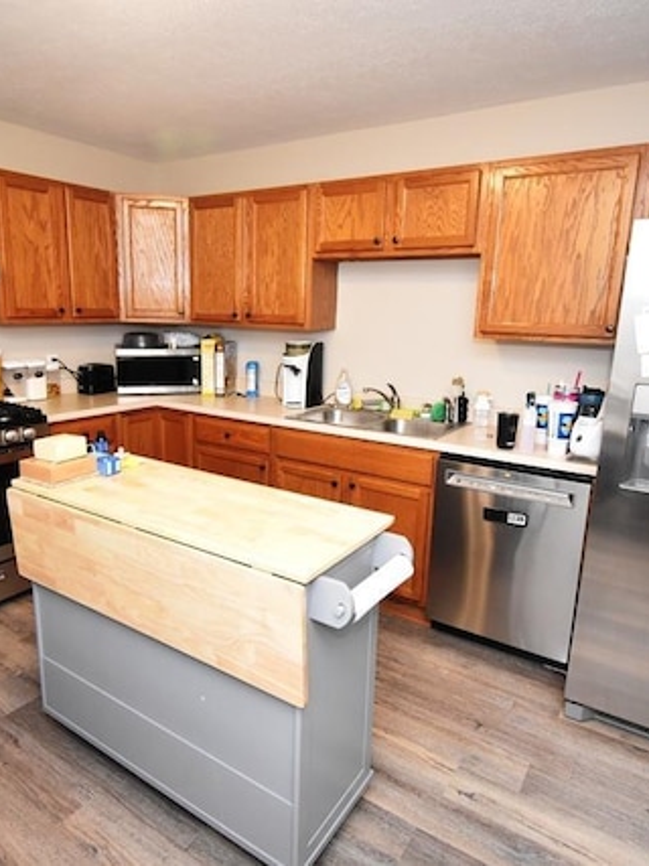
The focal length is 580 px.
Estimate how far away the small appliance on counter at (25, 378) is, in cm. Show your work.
Edge pixels: (3, 380), (48, 380)
Real size ~ 28.7 cm
Apparent size = 48 - 3 = 45 px
Distance from the camera = focal length * real size / apparent size = 580 * 28.7 / 45 = 369.9 cm
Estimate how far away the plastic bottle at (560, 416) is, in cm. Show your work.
Edge pixels: (567, 385), (553, 456)
Real size ~ 32.6 cm
Apparent size = sqrt((567 - 553)**2 + (456 - 385)**2) = 72 px
Distance from the camera = focal length * real size / apparent size = 580 * 32.6 / 72 = 262.6 cm
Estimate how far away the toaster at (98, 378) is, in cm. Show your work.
Edge pixels: (76, 378), (115, 378)
Real size ~ 27.5 cm
Apparent size = 115 - 76 = 39 px
Distance from the camera = focal length * real size / apparent size = 580 * 27.5 / 39 = 409.0 cm
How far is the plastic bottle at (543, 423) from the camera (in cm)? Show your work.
Edge pixels: (543, 394), (539, 446)
Real size ~ 25.8 cm
Apparent size = sqrt((543 - 539)**2 + (446 - 394)**2) = 52 px
Distance from the camera = focal length * real size / apparent size = 580 * 25.8 / 52 = 287.8 cm
